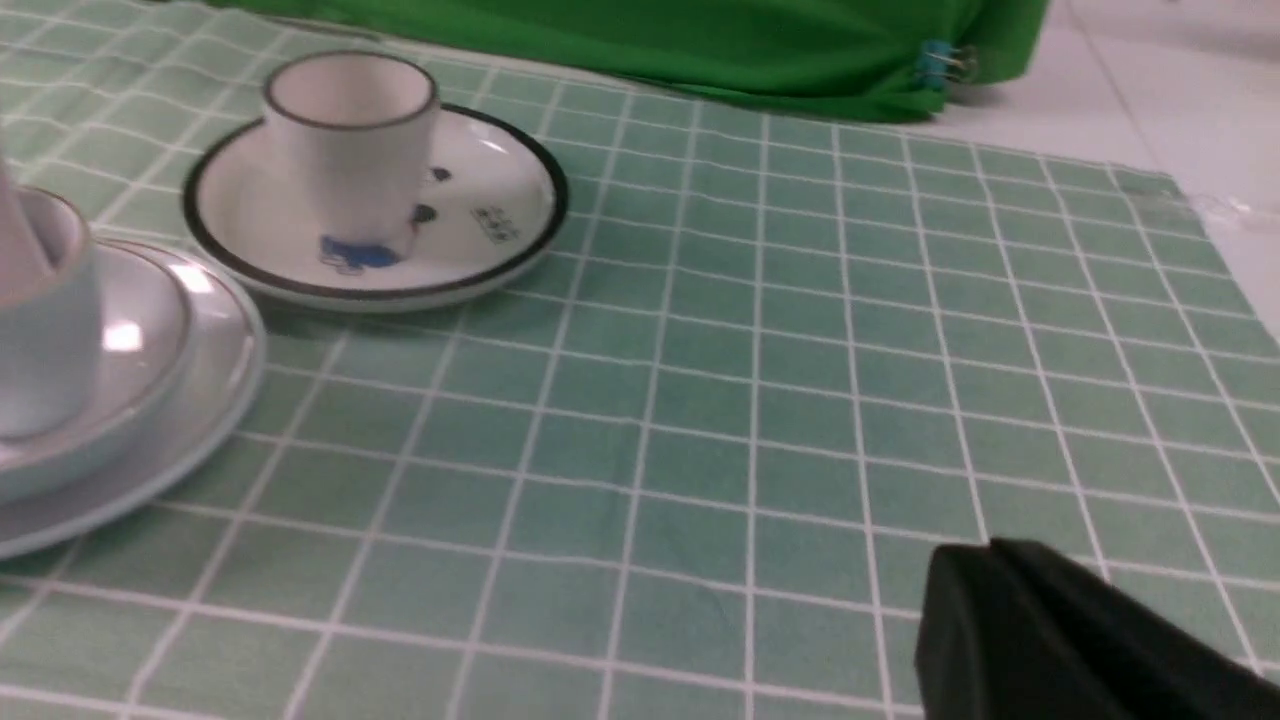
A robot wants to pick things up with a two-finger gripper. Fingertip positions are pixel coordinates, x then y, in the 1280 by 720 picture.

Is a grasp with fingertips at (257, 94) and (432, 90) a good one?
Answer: No

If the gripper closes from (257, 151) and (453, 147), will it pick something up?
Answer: Yes

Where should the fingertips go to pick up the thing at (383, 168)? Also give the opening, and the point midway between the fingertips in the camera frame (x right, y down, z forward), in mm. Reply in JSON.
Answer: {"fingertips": [[257, 154], [453, 149]], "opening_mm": 90, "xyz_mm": [-144, -108, 439]}

